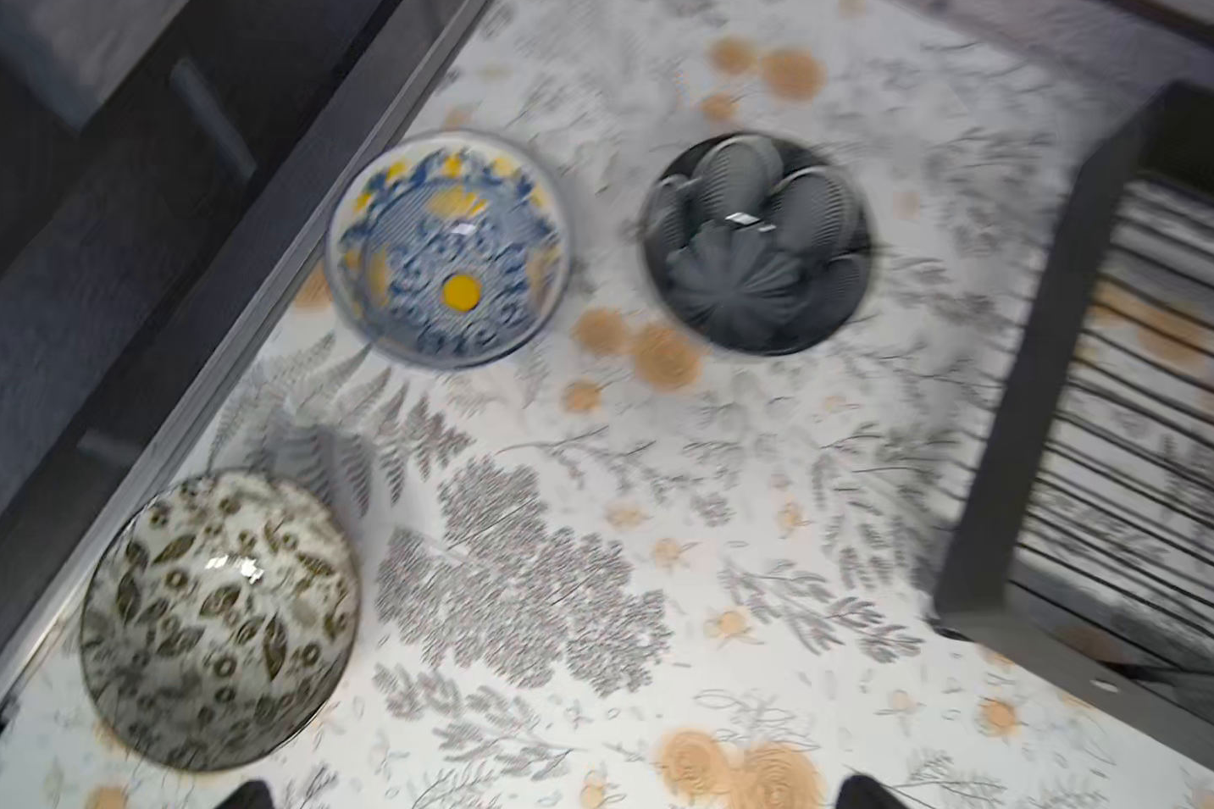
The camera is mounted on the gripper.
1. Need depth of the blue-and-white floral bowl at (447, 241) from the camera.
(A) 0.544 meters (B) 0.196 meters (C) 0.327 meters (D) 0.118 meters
(C)
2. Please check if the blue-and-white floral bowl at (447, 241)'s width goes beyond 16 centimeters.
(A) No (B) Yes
(A)
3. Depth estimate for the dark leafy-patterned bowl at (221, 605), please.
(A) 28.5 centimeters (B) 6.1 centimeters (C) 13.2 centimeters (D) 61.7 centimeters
(A)
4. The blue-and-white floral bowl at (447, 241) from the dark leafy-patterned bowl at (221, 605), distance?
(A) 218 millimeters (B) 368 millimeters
(A)
